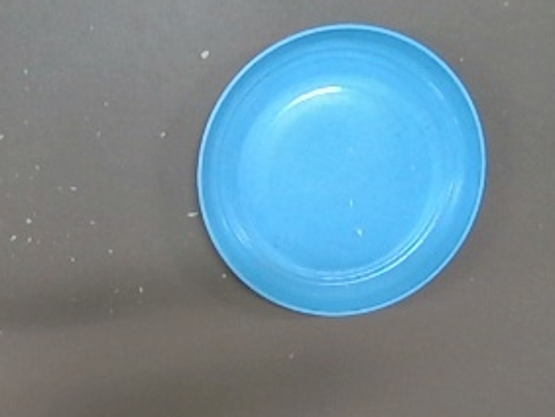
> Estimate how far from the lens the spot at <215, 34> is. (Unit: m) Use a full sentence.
The spot at <215, 34> sits 0.543m from the camera.
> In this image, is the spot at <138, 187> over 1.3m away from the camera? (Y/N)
N.
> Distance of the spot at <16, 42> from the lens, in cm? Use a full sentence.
The z-distance from the camera to the spot at <16, 42> is 52.6cm.
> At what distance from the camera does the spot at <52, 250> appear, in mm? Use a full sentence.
Measured from the camera, the spot at <52, 250> is 548mm away.
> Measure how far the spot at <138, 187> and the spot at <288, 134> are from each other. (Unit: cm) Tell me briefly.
Straight-line distance, the spot at <138, 187> to the spot at <288, 134>: 11.2cm.
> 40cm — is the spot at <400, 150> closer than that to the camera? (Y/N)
N.
